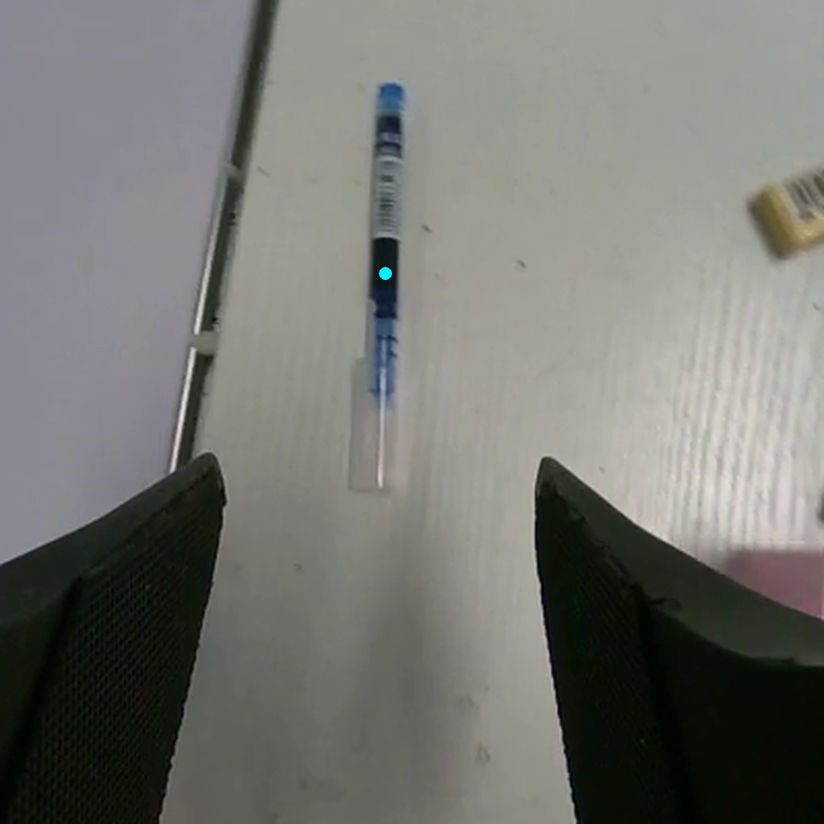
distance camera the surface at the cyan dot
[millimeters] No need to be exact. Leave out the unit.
272

